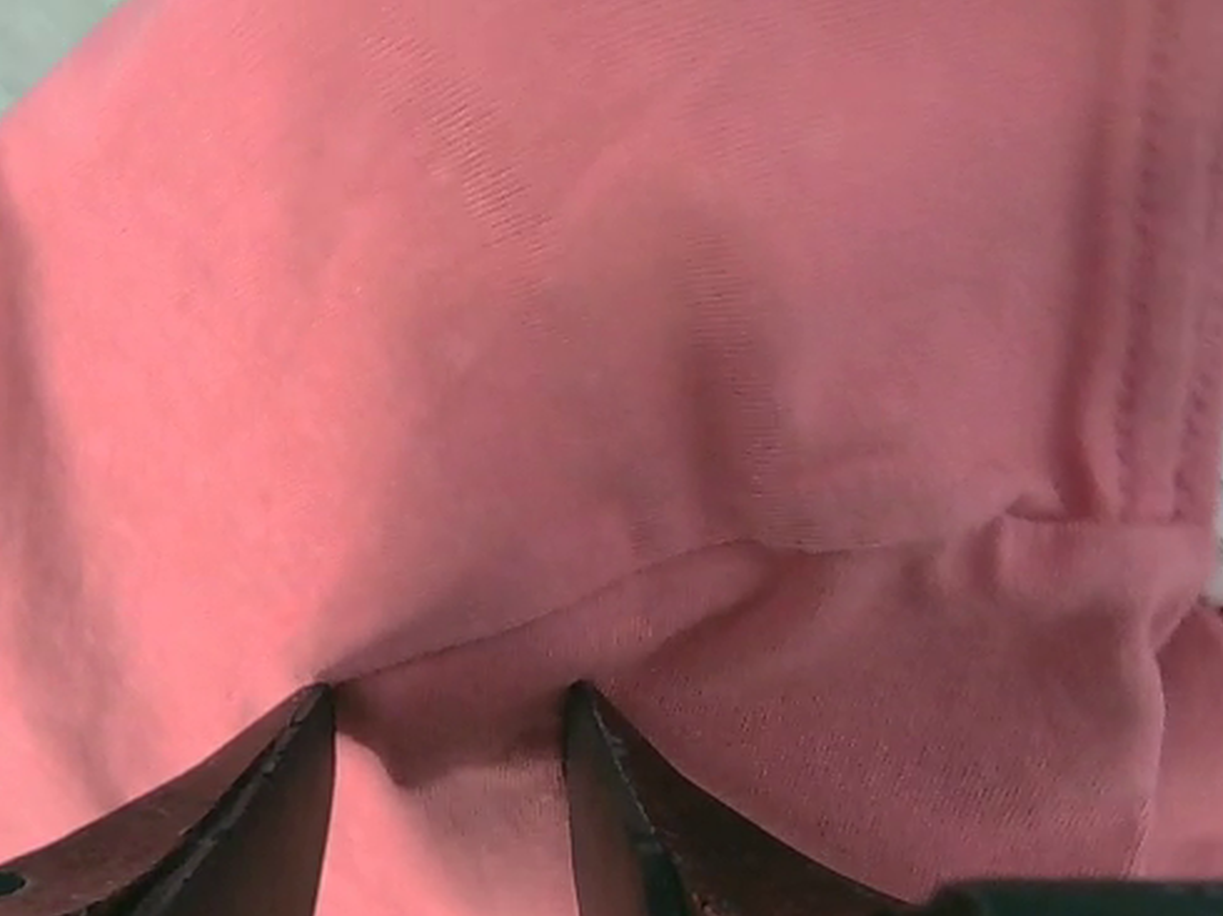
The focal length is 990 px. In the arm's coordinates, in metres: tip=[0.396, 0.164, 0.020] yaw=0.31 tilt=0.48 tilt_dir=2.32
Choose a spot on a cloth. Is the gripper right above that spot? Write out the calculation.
Cloth: at (737, 360)
Spot straight below the gripper: (449, 707)
Error right in the image: about 0.037 m
Error up in the image: about 0.054 m
Image right, in the arm's axes = (cos(yaw), sin(yaw)) = (cos(0.31), sin(0.31)) = (0.952, 0.305)
Image up, in the arm's axes = (-sin(yaw), cos(yaw)) = (-0.305, 0.952)
Move = error right * image right + error up * image up = 0.037 * (0.952, 0.305) + 0.054 * (-0.305, 0.952) = (0.019, 0.063) m
Goal = tip + move = (0.396, 0.164) + (0.019, 0.063) = (0.415, 0.227) m
Distance to move = sqrt(0.019^2 + 0.063^2) = 0.066 m
Lined up (within 0.02 m)? 0.066 >= 0.02, so no
